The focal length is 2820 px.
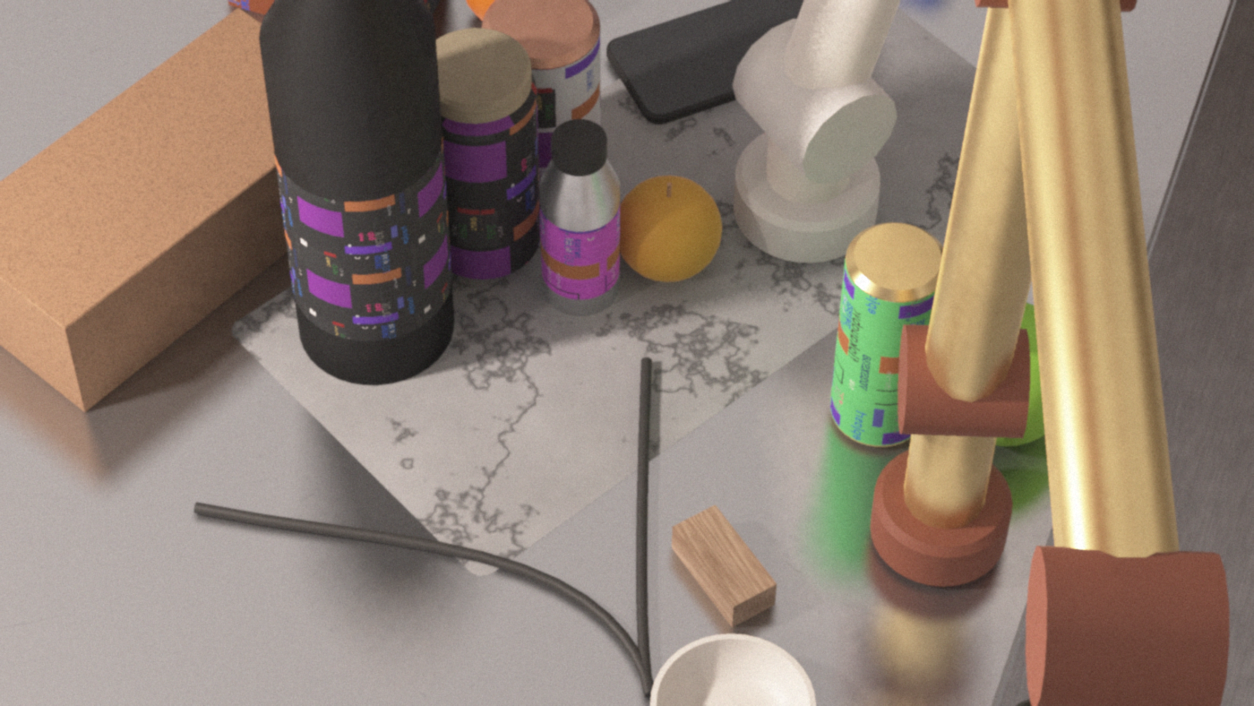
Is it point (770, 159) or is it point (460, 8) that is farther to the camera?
point (460, 8)

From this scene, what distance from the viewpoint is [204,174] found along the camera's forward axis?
1564 mm

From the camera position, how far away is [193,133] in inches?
62.28

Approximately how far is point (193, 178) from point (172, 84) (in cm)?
7.4

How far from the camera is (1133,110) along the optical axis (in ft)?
5.576

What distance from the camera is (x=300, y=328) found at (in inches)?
61.78

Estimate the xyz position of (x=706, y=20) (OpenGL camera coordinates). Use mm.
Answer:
(49, 204, -1732)

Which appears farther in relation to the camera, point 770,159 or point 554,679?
point 770,159

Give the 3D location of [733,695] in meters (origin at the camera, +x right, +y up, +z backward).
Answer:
(0.054, -0.175, -1.442)

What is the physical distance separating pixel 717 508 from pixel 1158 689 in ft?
1.883

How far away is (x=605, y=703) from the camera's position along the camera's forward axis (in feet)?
4.735

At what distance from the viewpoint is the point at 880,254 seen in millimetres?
1454

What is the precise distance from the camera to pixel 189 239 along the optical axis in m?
1.541

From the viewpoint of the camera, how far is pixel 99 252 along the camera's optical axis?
1528 millimetres

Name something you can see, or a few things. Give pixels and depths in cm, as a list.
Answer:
- bottle (579,221): 153.4 cm

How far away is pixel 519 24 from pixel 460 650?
0.354 m

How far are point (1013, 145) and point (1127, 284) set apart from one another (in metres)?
0.197

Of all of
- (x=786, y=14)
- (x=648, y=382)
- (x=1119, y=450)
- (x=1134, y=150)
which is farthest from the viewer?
(x=786, y=14)
